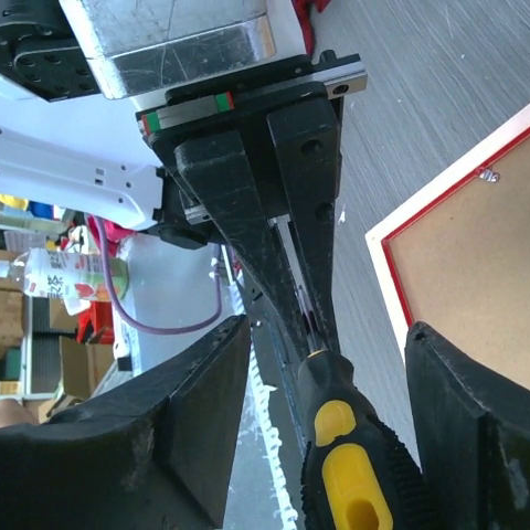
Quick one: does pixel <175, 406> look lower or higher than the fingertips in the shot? lower
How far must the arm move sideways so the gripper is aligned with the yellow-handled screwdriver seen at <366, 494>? right by 0.009m
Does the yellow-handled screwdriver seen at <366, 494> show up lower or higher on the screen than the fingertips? lower
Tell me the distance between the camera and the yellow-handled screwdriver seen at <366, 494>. 0.097m
